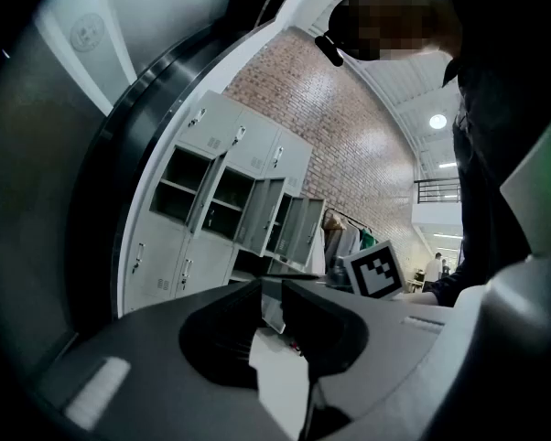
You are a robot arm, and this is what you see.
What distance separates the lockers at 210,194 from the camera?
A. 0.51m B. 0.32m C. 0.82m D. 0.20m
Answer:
A
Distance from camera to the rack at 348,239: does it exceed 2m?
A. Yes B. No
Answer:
B
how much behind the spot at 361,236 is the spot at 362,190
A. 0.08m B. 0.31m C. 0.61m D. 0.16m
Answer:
C
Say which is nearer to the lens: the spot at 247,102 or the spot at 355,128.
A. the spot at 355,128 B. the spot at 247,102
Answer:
B
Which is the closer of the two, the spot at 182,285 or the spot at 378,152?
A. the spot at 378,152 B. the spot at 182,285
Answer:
B
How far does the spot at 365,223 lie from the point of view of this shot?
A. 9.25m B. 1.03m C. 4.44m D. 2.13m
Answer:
D
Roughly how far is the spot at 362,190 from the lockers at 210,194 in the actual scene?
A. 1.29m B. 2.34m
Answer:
B
